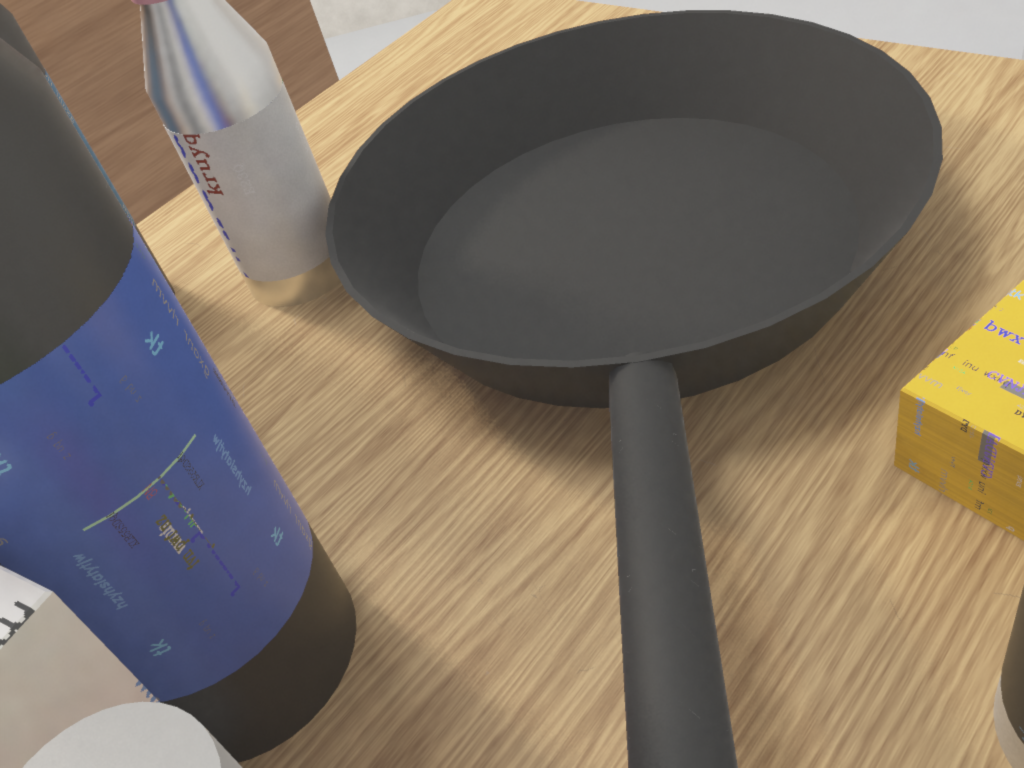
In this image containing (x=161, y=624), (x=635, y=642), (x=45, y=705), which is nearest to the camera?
(x=45, y=705)

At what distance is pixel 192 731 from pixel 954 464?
0.783 ft

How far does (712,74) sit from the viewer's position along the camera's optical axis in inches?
18.22

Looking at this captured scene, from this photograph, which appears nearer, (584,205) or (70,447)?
(70,447)

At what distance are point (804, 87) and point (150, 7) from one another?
272 millimetres

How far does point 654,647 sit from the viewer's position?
0.213 metres

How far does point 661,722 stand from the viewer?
19.7 centimetres

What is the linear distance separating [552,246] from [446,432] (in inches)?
4.19

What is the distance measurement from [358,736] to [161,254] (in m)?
0.301

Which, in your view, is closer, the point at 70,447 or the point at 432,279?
the point at 70,447

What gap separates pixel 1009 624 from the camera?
267 mm

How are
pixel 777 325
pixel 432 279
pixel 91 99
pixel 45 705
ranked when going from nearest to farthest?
pixel 45 705 → pixel 777 325 → pixel 432 279 → pixel 91 99

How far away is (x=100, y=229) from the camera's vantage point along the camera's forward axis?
19.9cm

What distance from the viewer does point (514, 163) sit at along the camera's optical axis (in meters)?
0.478

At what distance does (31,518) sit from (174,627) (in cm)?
5.1

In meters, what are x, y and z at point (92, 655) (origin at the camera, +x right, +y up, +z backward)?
(-0.086, -0.056, -0.202)

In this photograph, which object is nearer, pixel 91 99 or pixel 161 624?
pixel 161 624

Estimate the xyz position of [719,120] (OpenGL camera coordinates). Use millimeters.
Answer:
(99, 125, -466)

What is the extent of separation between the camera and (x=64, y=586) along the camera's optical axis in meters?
0.223

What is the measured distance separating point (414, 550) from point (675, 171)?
0.219 meters

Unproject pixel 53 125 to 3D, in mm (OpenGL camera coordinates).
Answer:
(-88, 50, -189)

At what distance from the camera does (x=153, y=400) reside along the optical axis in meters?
0.214

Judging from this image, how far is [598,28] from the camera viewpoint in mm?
474
